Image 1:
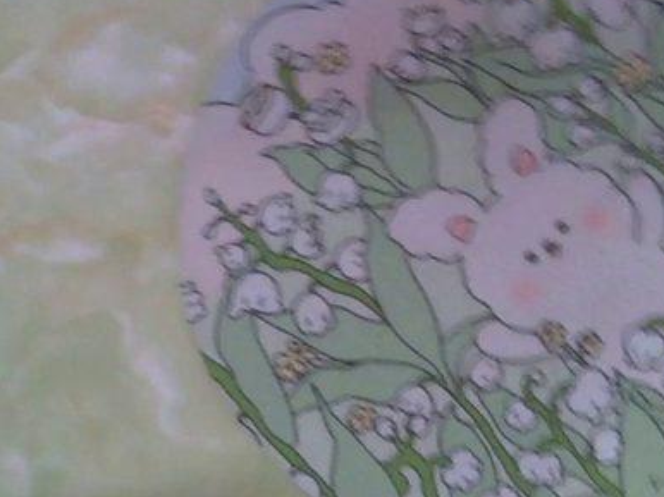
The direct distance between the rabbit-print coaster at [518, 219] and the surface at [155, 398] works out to 0.12 m.
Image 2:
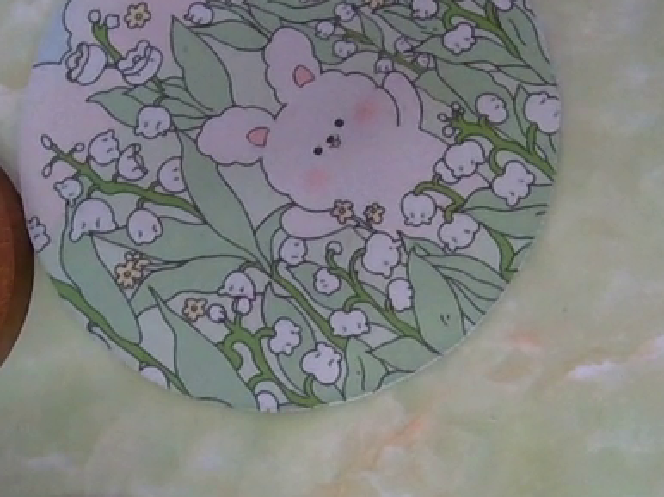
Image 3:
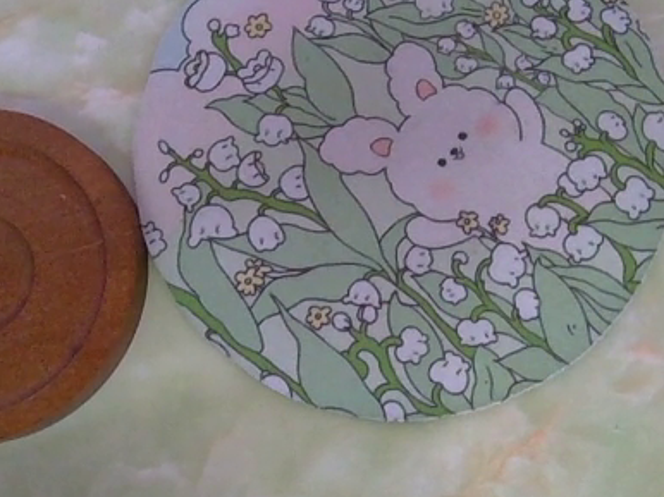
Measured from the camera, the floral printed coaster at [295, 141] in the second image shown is 0.22 m away.
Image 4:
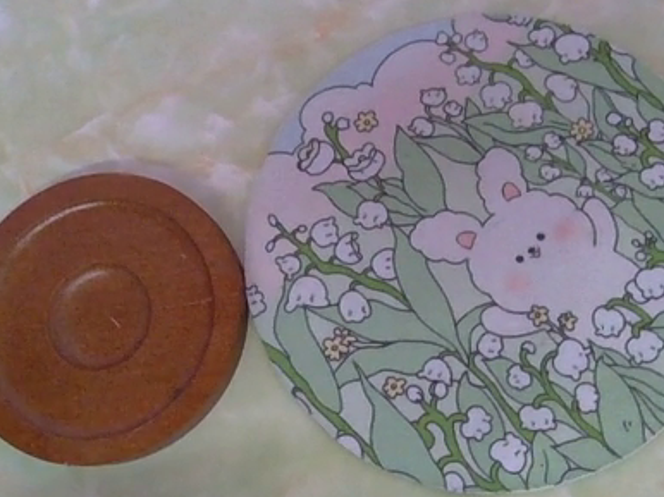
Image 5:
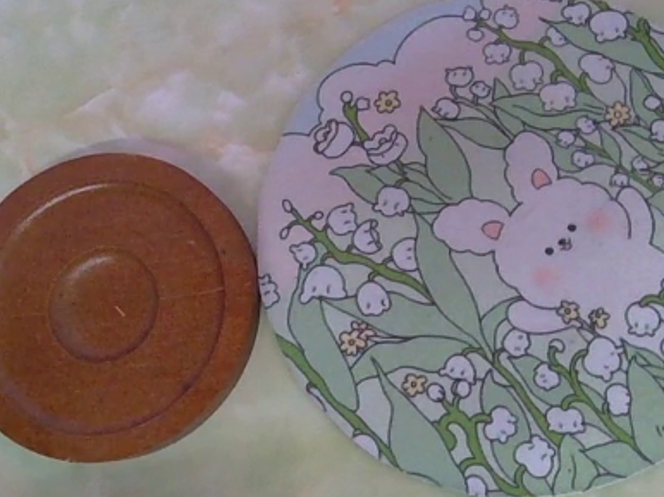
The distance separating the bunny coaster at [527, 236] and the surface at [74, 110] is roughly 0.18 m.
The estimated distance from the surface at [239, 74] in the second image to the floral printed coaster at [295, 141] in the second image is 0.03 m.
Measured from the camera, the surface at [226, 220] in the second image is 0.22 m away.
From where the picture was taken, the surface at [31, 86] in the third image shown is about 0.24 m away.
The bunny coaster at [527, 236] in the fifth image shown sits 0.23 m from the camera.
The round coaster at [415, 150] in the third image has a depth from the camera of 0.22 m.
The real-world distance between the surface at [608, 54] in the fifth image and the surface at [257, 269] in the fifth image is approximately 0.15 m.
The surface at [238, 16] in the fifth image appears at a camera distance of 0.27 m.
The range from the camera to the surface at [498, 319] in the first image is 0.18 m.
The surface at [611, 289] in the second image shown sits 0.20 m from the camera.
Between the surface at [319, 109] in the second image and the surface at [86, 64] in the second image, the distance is 0.08 m.
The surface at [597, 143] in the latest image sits 0.23 m from the camera.
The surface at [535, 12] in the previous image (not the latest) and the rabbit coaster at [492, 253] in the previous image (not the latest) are 0.10 m apart.
